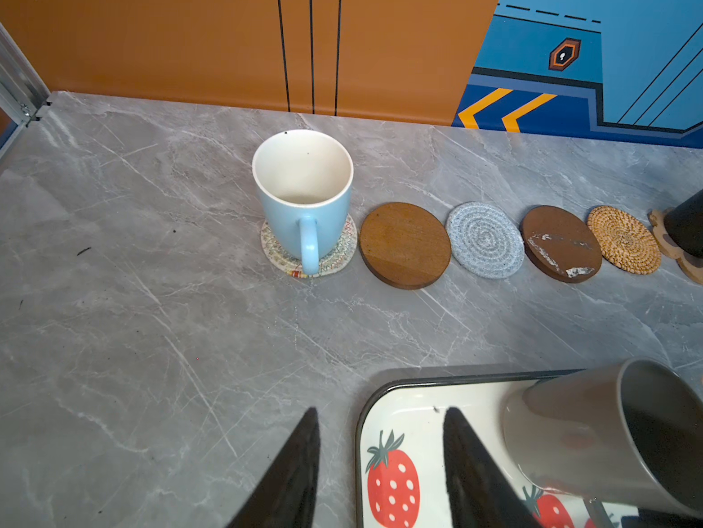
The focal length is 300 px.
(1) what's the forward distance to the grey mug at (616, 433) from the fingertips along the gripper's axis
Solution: around 49 mm
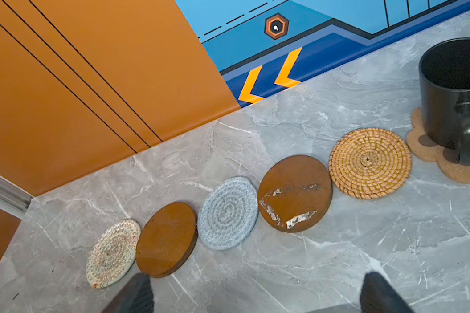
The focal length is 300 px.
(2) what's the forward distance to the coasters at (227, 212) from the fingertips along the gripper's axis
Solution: around 282 mm
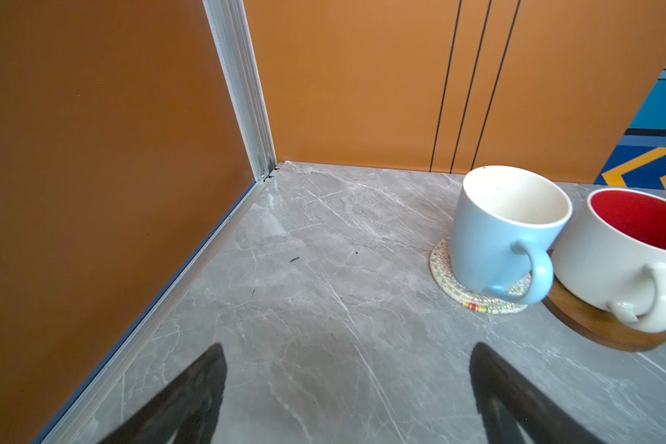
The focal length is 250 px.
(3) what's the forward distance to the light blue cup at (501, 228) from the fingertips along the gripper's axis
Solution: around 108 mm
